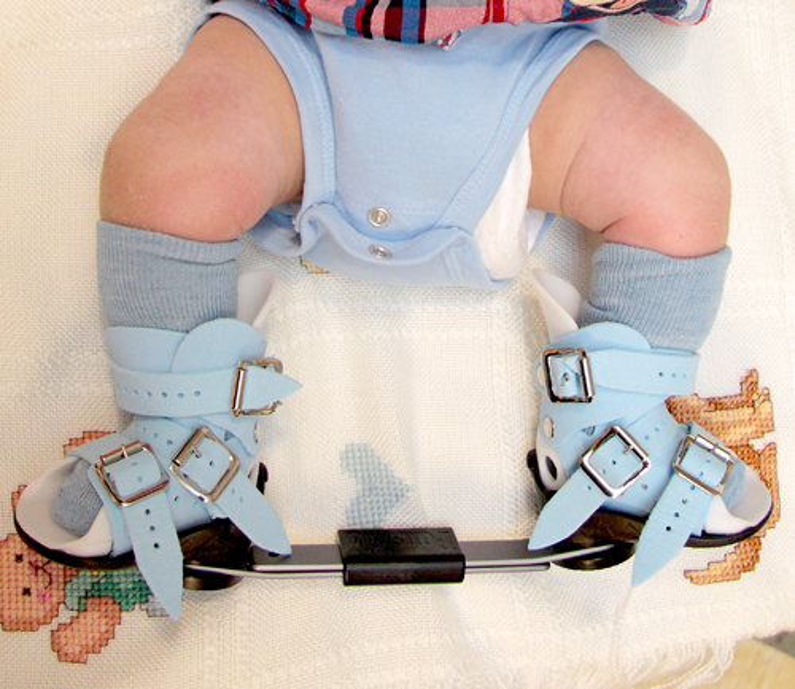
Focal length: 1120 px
[request] What is the distance between the camera and the black foam grip on bar near (401, 556), in centimetres? A rough figure will do.
[reply] Estimated at 40 cm.
[request] I'd like the distance from the camera to the metal buckle near (194, 452). Give it in centimetres. A rough figure will do.
[reply] That's 38 cm.
[request] In this picture, how far from the camera is the metal connecting bar near (398, 557), in centimetres? A rough figure will do.
[reply] 40 cm from the camera.
[request] Depth of the surface at (721, 562) from the viewer, in centimetres? A rough figure will do.
[reply] Looks like 43 cm.
[request] Determine the distance from the surface at (595, 193) to the metal buckle near (194, 452). Give it in centimetres. A rough figure will do.
[reply] Just about 17 cm.
[request] How far off is the surface at (633, 428) from whoever took this picture, in centimetres? A rough figure will do.
[reply] About 39 cm from the camera.
